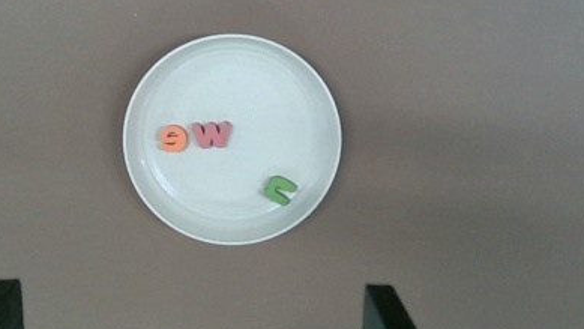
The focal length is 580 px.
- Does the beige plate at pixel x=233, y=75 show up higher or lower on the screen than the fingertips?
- higher
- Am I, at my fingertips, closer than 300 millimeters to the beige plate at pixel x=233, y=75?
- no
